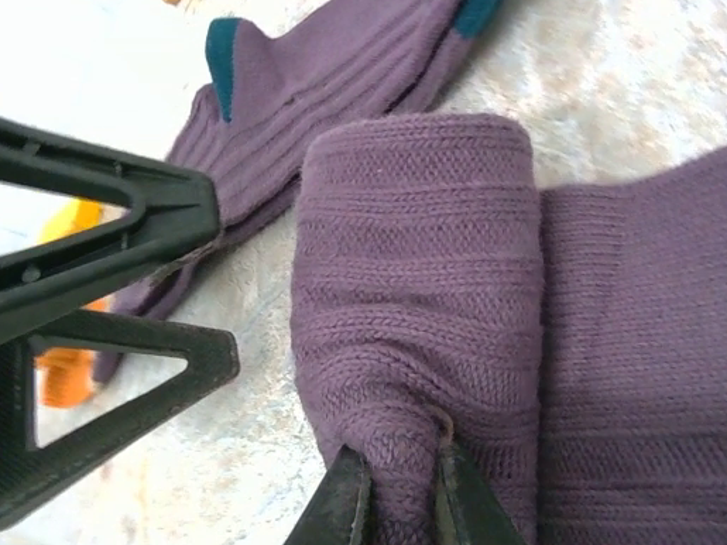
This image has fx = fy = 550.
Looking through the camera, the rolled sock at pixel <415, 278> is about 9.7 centimeters away.
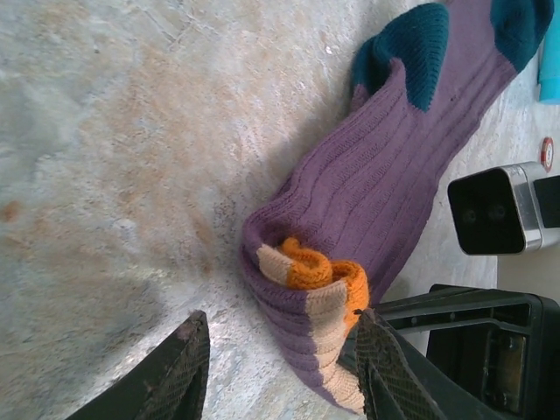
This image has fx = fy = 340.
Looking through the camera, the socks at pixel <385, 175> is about 15.8 centimeters away.
